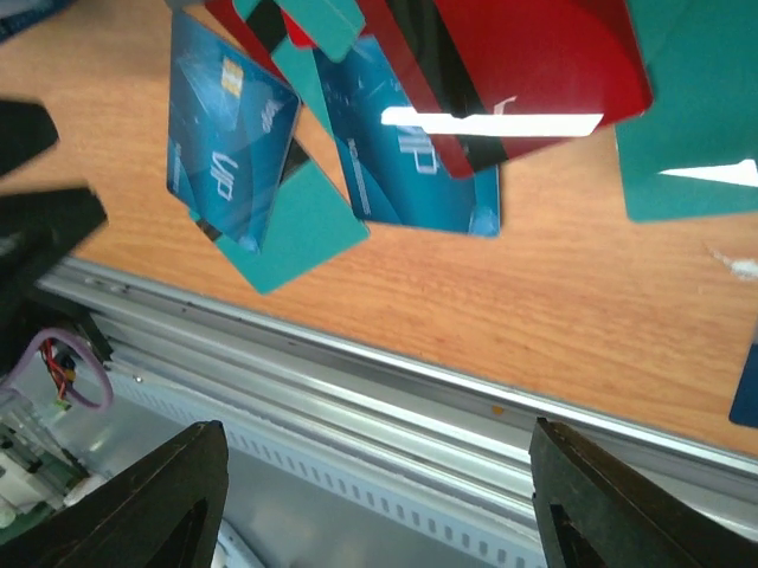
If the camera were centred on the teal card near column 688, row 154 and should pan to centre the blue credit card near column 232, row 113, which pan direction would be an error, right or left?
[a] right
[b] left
a
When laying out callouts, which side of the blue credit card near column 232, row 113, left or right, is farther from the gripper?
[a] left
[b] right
a
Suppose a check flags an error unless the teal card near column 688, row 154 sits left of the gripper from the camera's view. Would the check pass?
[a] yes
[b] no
b
